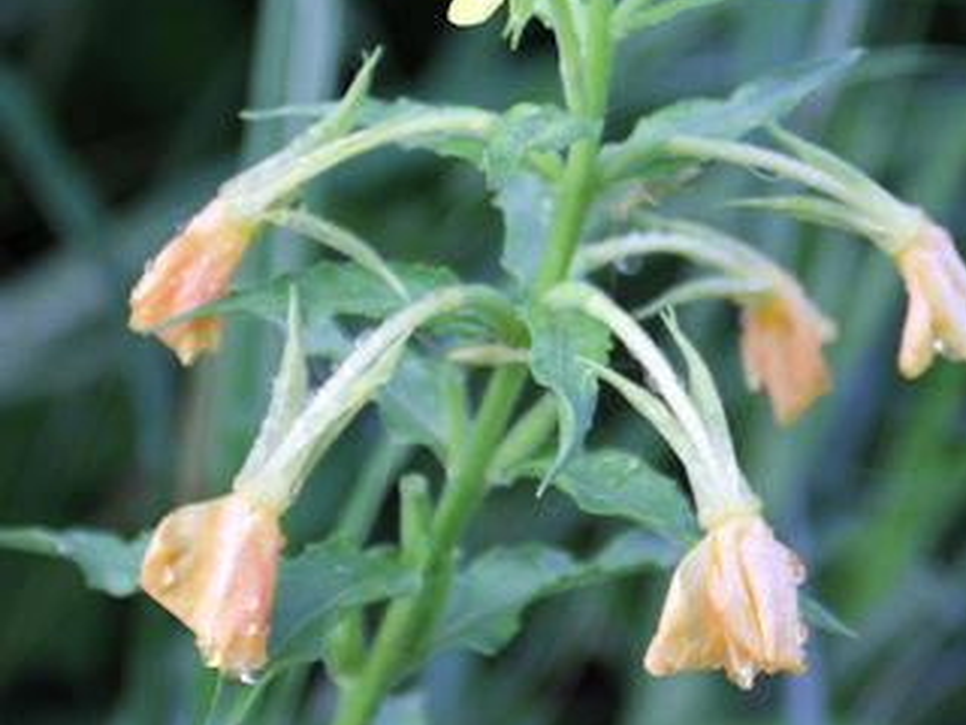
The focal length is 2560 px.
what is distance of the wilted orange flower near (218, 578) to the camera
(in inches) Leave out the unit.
12.4

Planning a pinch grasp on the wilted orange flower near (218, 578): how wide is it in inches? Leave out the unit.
0.6

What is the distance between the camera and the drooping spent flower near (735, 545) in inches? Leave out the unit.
12.5

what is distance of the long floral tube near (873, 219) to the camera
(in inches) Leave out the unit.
13.7

